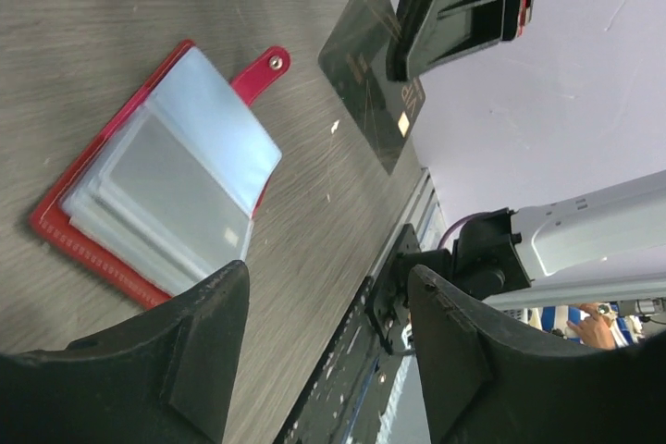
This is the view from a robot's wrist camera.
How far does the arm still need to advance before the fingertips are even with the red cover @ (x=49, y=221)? Approx. 0.8 inches
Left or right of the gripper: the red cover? Left
